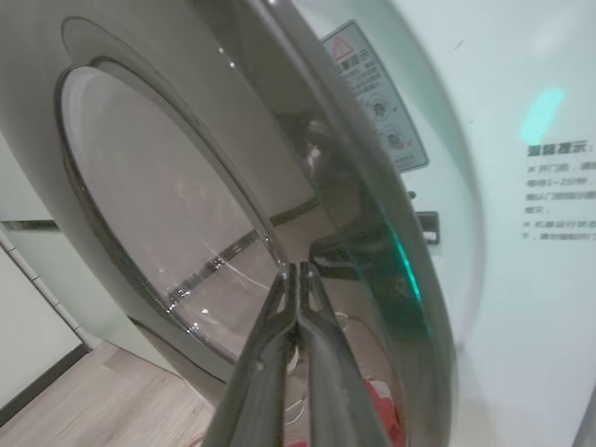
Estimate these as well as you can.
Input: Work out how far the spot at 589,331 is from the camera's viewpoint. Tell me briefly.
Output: Looks like 162 millimeters.
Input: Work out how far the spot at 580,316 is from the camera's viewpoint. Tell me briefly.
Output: Looks like 161 millimeters.
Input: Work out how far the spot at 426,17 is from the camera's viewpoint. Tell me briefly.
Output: Looks like 135 millimeters.
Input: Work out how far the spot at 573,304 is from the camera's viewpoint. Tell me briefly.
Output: Looks like 160 millimeters.
